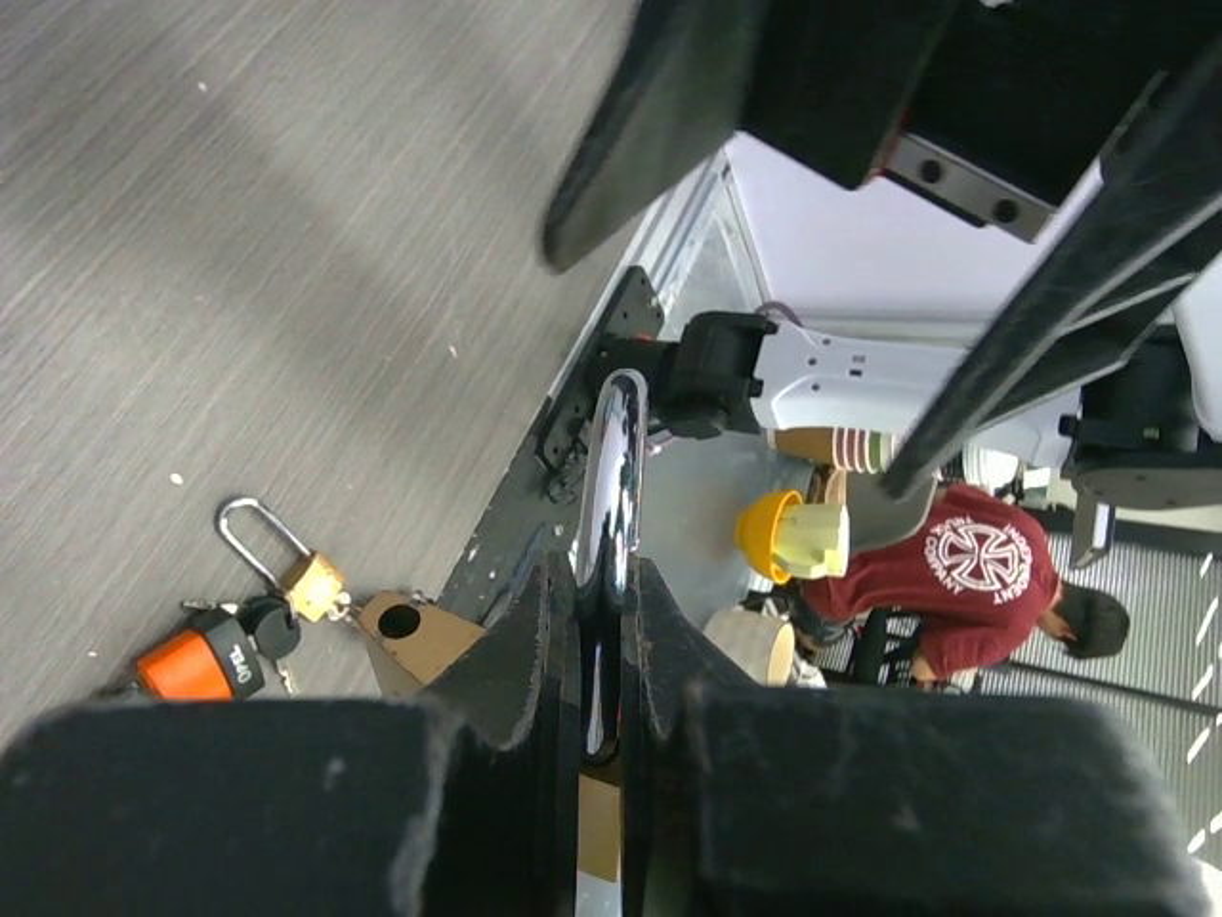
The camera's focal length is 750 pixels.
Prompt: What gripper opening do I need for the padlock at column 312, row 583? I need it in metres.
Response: 0.026m

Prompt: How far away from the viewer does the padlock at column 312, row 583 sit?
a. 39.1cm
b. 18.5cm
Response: a

